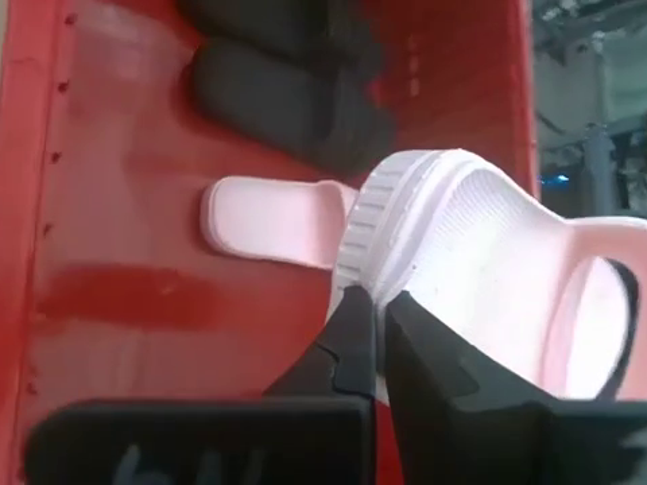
Q1. Which of the surface at (258, 198) and the surface at (181, 451) is at the greater distance from the camera?
A1. The surface at (258, 198) is more distant.

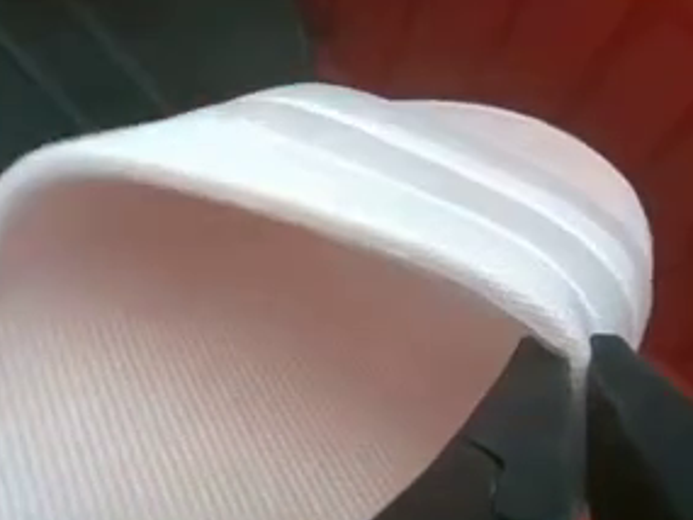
Q2. Which of the surface at (506, 409) and the surface at (210, 241) is at the greater distance from the camera?
A2. The surface at (210, 241) is more distant.

